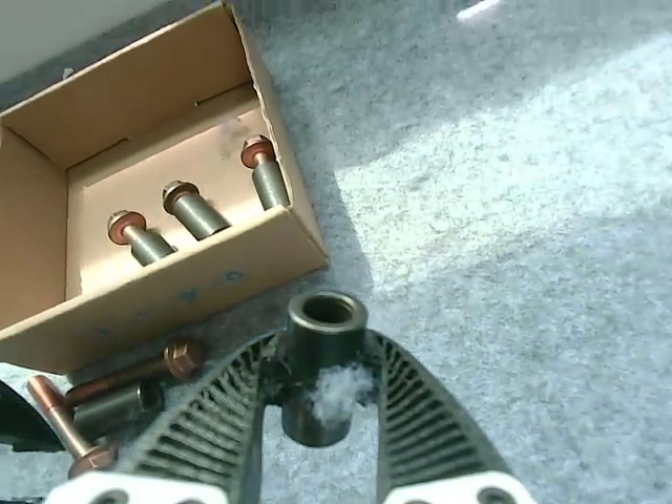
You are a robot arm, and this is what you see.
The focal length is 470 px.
How far is the held sleeve at (326, 313) away from the point at (578, 103)?
=> Best guess: 179 mm.
In this picture, how far from the camera is the held sleeve at (326, 313)?
=> Its depth is about 119 mm.
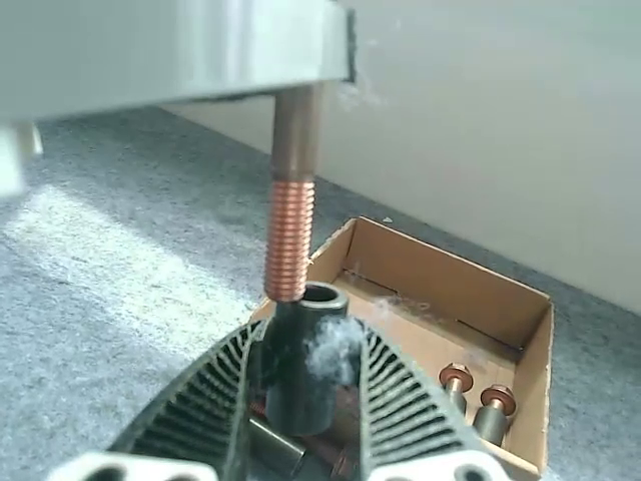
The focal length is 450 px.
How far is the point at (253, 275) away from the sleeve at (305, 366)?
=> Best guess: 251 mm.
In this picture, how far from the camera is the point at (158, 154)?
=> Its depth is about 497 mm.
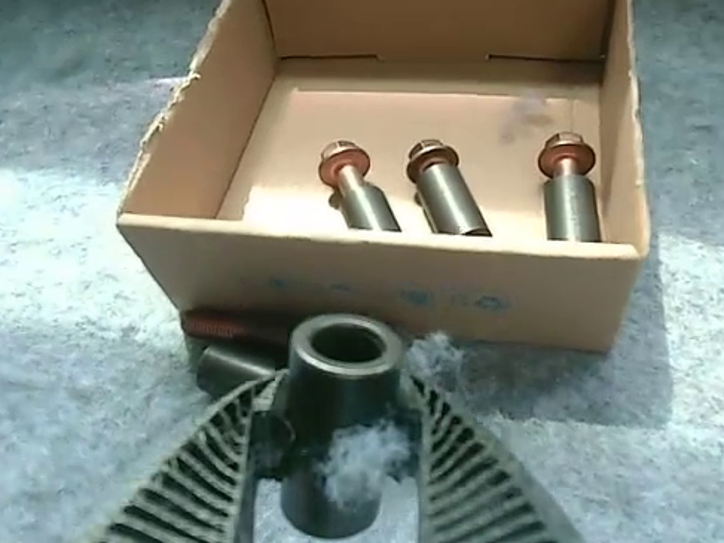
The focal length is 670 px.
How far is the point at (121, 295) away from the loose dark sleeve at (235, 368)?
=> Best guess: 69 mm.
In this picture, how far from the camera is the copper bolt at (232, 329)?
=> Its depth is about 228 mm.
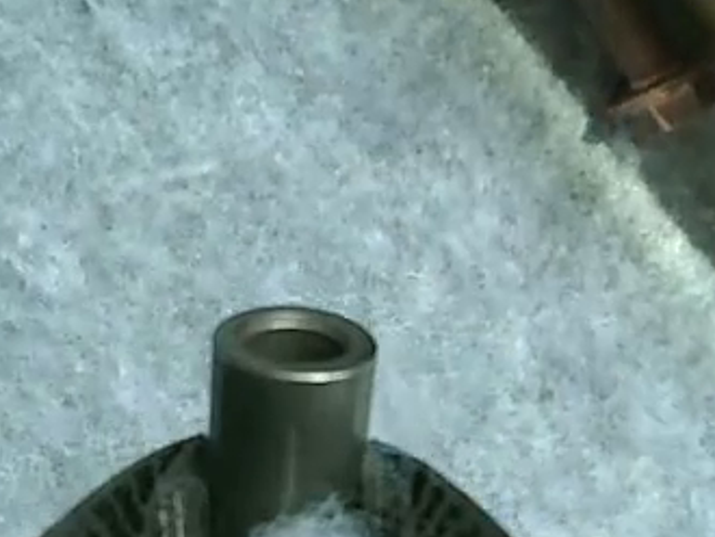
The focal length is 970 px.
How far is the dark sleeve at (291, 382) away from the point at (291, 169)?
=> Best guess: 90 mm.
In this picture, how far from the camera is the point at (263, 27)?
=> Its depth is about 182 mm.
